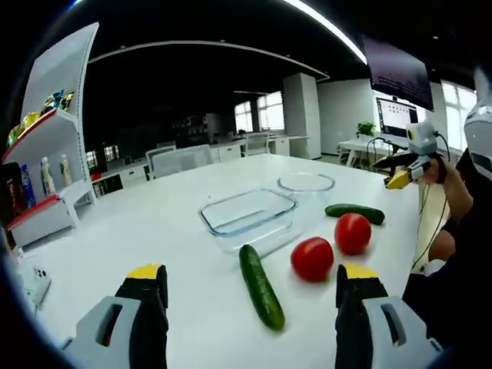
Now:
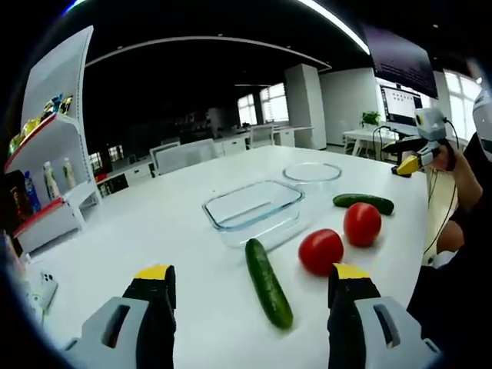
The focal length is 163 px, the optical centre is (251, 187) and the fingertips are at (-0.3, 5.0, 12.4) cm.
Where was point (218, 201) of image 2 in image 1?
[214, 207]
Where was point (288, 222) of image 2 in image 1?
[281, 230]
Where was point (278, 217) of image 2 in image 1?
[272, 224]
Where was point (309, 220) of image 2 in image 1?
[301, 228]
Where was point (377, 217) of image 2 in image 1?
[367, 227]
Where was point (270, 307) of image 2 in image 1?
[264, 309]
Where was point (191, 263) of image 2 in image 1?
[186, 266]
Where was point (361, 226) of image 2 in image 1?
[352, 235]
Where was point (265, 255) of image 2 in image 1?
[258, 261]
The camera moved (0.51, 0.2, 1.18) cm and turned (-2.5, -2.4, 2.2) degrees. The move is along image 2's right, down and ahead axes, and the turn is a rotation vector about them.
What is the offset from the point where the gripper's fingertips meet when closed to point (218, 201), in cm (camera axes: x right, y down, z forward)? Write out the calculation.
Match in image 1: (214, 207)
Lens distortion: small
Corrected for the turn = (214, 207) rotated by (2.5, 2.4, -2.2) degrees = (222, 201)
Disparity in x = 222 − 218 = 4 px, too small to triangulate
Depth ≈ 36.4 cm
Right of the camera = (x − centre x) × depth ÷ focal length = (218 − 251) × 36.4 ÷ 163 = -7.4 cm
Down from the camera = (y − centre y) × depth ÷ focal length = (201 − 187) × 36.4 ÷ 163 = 3.1 cm
From the fingertips = (right, down, depth) − fingertips = (-7.4, 3.1, 36.4) − (-0.3, 5.0, 12.4) = (-7.1, -1.9, 24.0) cm
Would the fingertips close on that exact spot? no
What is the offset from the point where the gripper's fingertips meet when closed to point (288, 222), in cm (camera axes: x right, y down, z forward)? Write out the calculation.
Match in image 1: (281, 230)
Lens distortion: small
Corrected for the turn = (281, 230) rotated by (2.5, 2.4, -2.2) degrees = (289, 222)
Disparity in x = 289 − 288 = 1 px, too small to triangulate
Depth ≈ 32.5 cm
Right of the camera ≈ 7.7 cm
Down from the camera ≈ 7.3 cm
From the fingertips = (right, down, depth) − fingertips = (7.7, 7.3, 32.5) − (-0.3, 5.0, 12.4) = (8.0, 2.3, 20.1) cm
Would the fingertips close on that exact spot? no
